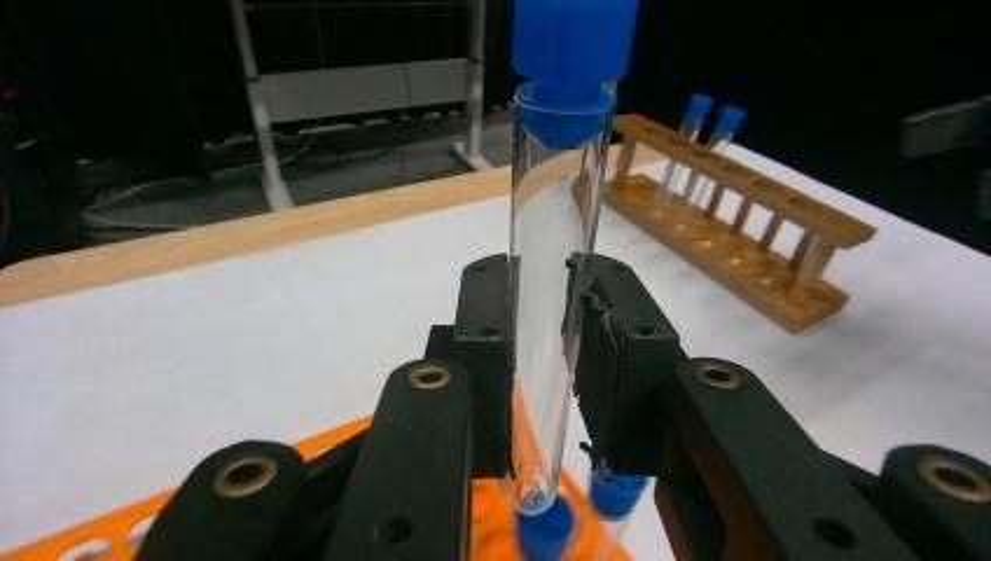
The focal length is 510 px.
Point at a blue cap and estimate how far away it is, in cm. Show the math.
Location: (545, 531)
Opposite edges: (517, 528), (571, 528)
Size in pixels = 571 - 517 = 54 px
True size ≈ 1.4 cm
Depth = focal length * true size / size in pixels = 510 * 1.4 / 54 = 13.2 cm
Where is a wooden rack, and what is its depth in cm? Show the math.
Location: (772, 279)
Opposite edges: (701, 270), (750, 169)
Size in pixels = sqrt((750 - 701)^2 + (270 - 169)^2) = 112 px
True size ≈ 9.0 cm
Depth = focal length * true size / size in pixels = 510 * 9.0 / 112 = 41.0 cm
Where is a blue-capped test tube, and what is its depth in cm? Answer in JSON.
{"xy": [573, 36], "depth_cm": 5.4}
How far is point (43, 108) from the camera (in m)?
1.535
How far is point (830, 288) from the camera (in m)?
0.408
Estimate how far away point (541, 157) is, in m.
0.063
